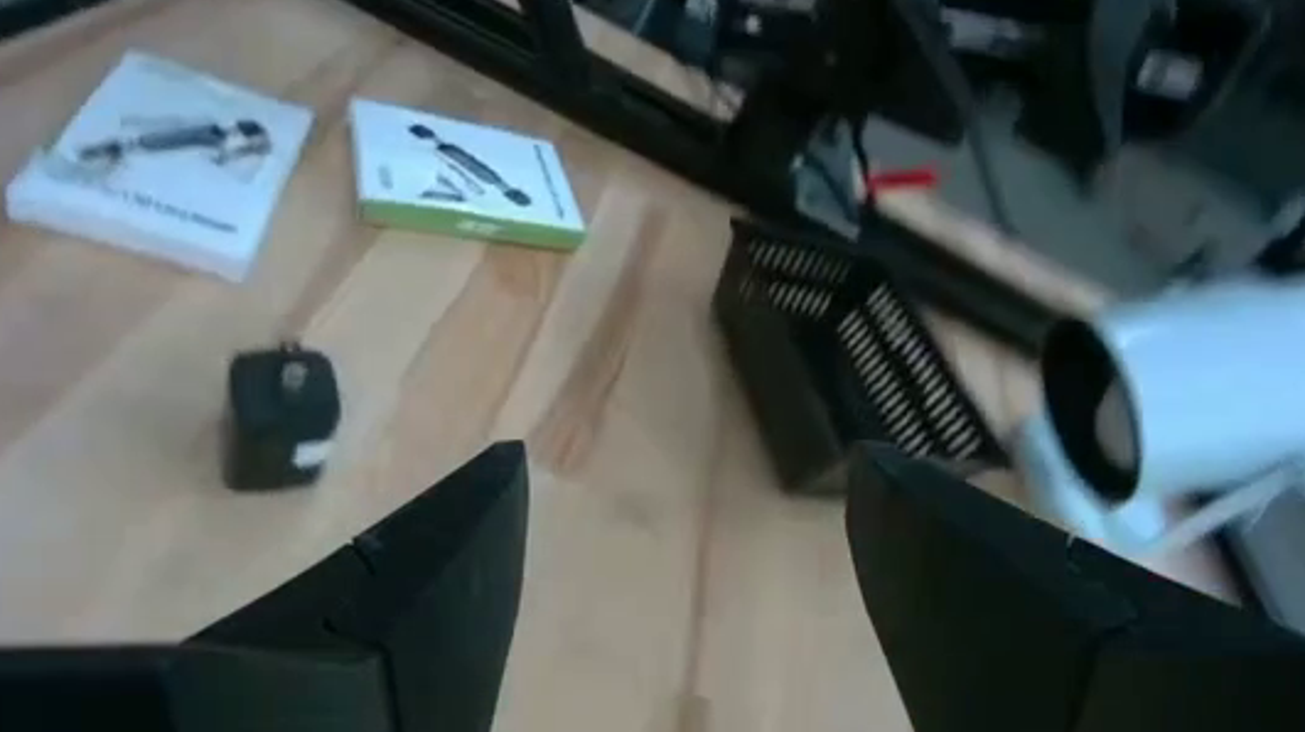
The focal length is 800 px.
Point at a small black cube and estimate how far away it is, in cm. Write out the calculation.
Pixel: (288, 421)
Opposite edges: (283, 345), (283, 487)
Apparent size = 487 - 345 = 142 px
Real size ≈ 4.8 cm
Depth = focal length * real size / apparent size = 800 * 4.8 / 142 = 27.0 cm
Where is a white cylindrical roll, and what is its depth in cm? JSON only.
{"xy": [1222, 391], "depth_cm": 37.8}
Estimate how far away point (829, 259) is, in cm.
45.9
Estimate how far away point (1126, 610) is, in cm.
6.4
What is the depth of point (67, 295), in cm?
28.7
